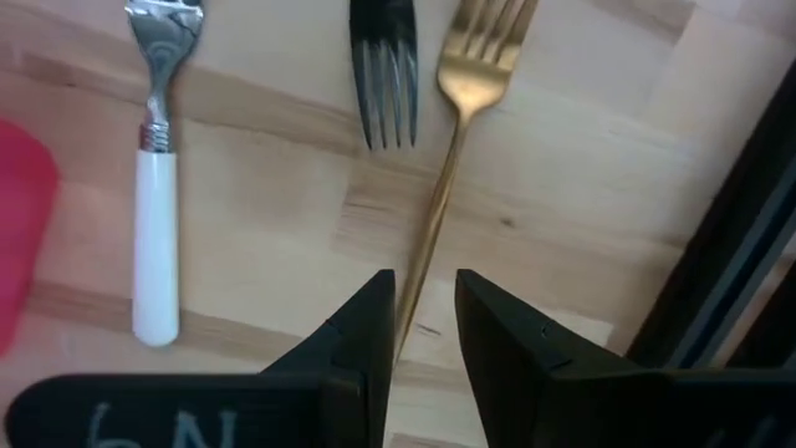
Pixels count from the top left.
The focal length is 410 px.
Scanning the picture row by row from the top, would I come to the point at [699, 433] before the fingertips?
No
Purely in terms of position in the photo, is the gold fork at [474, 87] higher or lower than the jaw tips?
Higher
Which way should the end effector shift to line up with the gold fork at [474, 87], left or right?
Right
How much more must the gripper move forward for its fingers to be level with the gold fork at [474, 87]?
6.8 centimetres
